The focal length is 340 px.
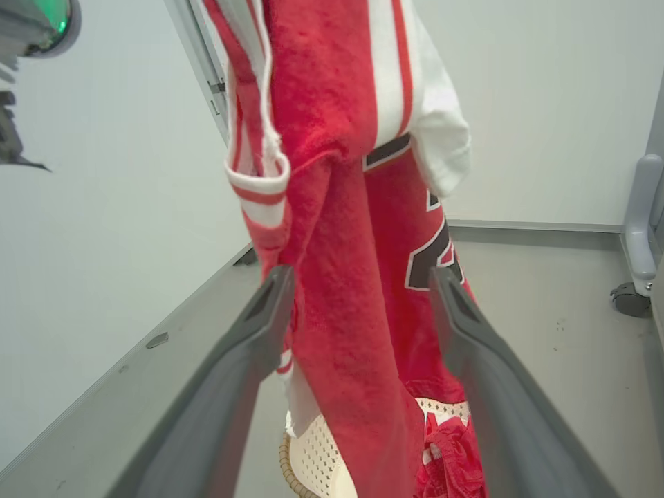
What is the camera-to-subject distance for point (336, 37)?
10.8cm

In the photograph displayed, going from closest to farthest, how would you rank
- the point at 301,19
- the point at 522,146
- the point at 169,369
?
the point at 301,19 → the point at 522,146 → the point at 169,369

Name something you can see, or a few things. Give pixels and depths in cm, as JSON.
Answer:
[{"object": "clothing", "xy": [335, 138], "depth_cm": 11.0}, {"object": "basket", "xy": [315, 460], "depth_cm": 45.6}]

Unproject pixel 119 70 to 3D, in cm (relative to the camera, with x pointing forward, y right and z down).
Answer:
(68.1, -42.7, -35.9)

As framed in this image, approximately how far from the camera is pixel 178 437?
0.198ft

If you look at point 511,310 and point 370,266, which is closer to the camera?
point 370,266

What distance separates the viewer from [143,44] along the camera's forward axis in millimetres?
713

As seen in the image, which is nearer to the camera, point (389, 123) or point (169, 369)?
point (389, 123)

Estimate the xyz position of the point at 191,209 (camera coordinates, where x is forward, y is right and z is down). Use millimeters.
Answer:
(860, -349, -100)

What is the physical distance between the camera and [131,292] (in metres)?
0.758

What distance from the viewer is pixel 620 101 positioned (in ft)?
1.888

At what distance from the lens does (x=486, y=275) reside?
777mm

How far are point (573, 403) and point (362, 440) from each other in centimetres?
52.4

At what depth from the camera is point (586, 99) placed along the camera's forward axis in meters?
0.599

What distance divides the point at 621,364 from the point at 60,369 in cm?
101.6

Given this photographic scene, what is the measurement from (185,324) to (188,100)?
1.898 ft

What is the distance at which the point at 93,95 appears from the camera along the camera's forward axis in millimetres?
649

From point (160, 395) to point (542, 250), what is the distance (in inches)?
37.21
